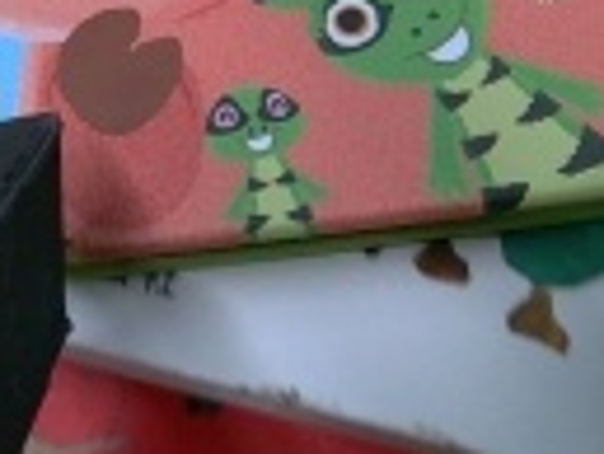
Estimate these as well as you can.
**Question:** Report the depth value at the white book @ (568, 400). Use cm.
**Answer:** Maybe 11.3 centimeters.

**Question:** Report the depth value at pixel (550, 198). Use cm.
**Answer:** Maybe 9.8 centimeters.

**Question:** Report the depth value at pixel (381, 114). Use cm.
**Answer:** Maybe 10.1 centimeters.

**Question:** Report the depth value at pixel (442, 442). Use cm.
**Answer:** Maybe 11.5 centimeters.

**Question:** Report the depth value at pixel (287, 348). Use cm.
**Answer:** Maybe 11.7 centimeters.

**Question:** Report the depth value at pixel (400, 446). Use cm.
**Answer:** Maybe 11.7 centimeters.

